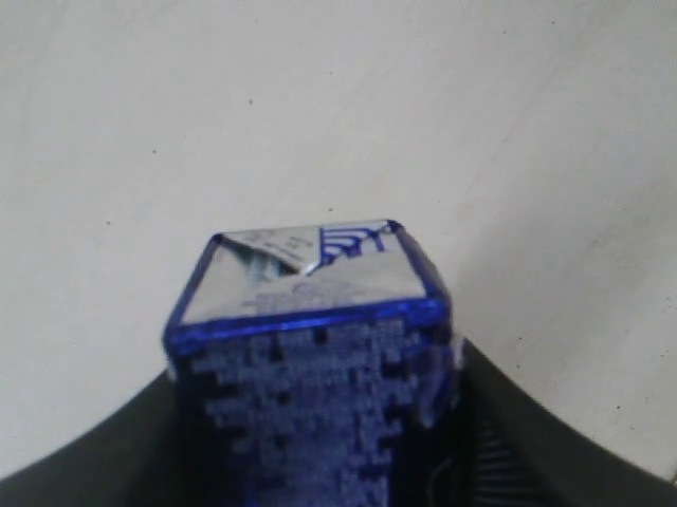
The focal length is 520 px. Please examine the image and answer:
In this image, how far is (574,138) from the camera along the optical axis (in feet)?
0.628

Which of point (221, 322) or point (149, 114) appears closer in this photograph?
point (221, 322)

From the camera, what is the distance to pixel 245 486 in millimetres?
80

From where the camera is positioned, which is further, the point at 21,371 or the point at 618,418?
the point at 618,418

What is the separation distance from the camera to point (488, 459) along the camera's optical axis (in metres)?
0.083

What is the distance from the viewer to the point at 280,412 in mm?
76

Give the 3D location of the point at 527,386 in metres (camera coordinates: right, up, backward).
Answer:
(0.082, -0.067, -0.226)

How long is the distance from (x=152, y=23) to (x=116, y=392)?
127 mm

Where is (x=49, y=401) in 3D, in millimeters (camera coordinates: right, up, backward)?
(-101, -60, -185)

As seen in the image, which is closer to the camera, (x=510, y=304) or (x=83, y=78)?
(x=83, y=78)

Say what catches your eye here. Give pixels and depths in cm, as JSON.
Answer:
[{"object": "blue-and-white soft pack", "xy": [313, 349], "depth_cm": 7.4}]

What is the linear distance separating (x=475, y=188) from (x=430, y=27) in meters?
0.058

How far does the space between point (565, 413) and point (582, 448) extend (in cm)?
18.1

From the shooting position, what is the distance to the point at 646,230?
0.211 meters

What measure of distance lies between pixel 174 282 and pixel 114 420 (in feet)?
0.341

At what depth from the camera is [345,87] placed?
0.558 ft

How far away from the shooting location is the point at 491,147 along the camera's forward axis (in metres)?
0.187

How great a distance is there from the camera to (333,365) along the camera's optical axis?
7.5cm
